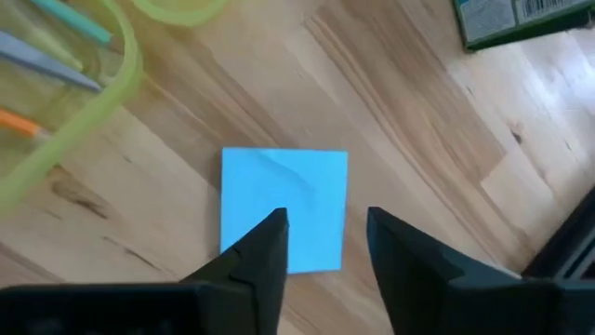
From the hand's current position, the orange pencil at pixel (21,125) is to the left.
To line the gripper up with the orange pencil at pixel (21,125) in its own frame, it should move 0.146 m to the left and 0.024 m up.
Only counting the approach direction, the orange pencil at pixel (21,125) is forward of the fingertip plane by 0.048 m.
